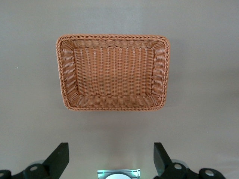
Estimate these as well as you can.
### Current distance from fingertips to the brown basket at column 112, row 72?
A. 537 millimeters
B. 370 millimeters
C. 779 millimeters
D. 1130 millimeters
B

